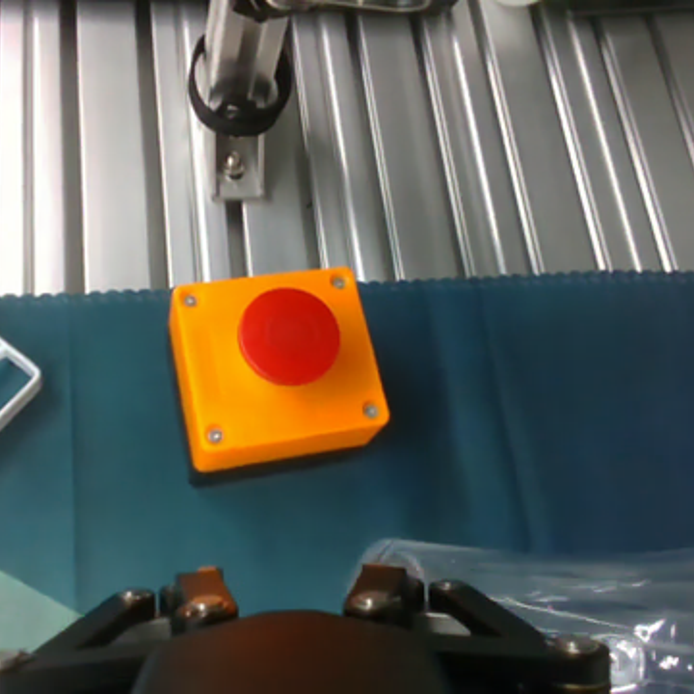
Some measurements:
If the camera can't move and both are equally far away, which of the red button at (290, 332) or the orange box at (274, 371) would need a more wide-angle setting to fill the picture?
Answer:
the orange box
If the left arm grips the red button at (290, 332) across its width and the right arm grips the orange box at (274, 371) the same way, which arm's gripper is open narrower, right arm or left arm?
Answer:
left arm
